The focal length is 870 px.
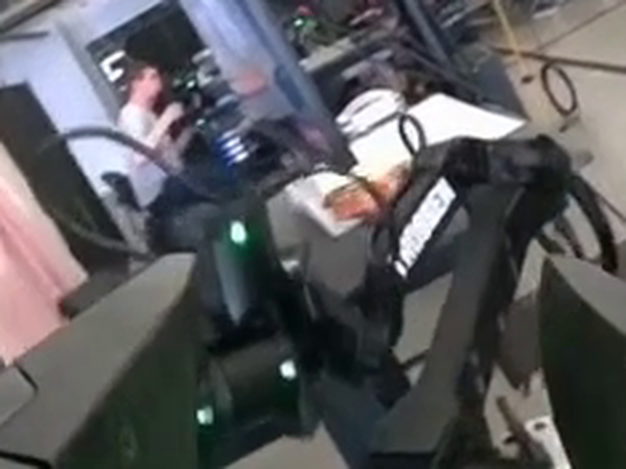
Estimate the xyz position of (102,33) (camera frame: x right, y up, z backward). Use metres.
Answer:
(-1.195, 1.142, -4.770)

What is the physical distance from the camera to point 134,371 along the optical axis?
0.078 m

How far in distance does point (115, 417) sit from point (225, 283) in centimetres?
43.5

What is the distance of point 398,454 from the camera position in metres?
0.591

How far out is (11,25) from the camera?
471.2 centimetres

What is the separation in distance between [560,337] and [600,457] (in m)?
0.014

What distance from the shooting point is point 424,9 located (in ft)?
4.589

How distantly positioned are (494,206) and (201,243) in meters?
0.262

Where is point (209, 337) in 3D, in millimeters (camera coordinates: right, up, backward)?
(-62, -59, -516)

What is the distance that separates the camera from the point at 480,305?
2.087 feet

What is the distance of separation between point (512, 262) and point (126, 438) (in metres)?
0.617

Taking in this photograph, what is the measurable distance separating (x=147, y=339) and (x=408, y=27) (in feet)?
4.758

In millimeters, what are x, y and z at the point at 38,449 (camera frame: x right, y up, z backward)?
(-19, -15, -62)

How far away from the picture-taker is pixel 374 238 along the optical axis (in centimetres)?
62.0

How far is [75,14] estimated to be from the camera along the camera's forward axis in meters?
4.733

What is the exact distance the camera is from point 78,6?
15.506 ft

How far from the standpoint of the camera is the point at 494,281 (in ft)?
2.132
